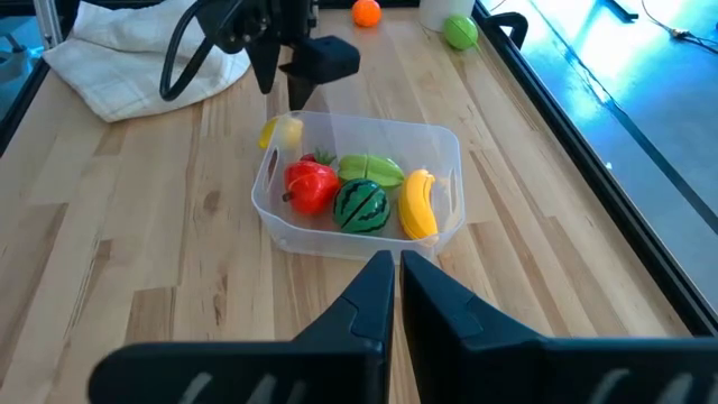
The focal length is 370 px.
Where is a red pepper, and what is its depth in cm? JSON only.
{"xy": [309, 183], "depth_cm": 38.4}
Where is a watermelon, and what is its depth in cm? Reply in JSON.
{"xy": [364, 207], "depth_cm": 37.6}
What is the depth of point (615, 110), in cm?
235.4
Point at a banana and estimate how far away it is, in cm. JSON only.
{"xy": [419, 204], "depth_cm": 39.0}
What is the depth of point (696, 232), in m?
1.774
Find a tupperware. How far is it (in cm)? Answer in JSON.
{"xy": [442, 146], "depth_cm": 42.5}
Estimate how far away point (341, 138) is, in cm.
44.4
